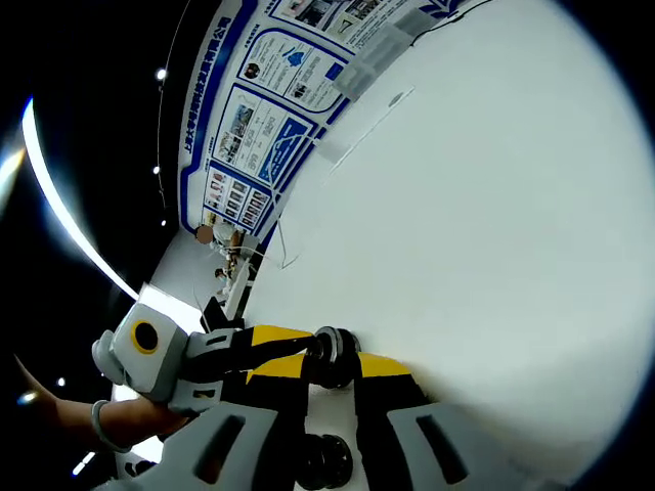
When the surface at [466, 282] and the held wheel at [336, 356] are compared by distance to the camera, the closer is the surface at [466, 282].
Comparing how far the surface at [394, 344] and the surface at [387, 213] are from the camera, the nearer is the surface at [394, 344].
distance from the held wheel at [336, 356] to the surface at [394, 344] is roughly 1.4 inches
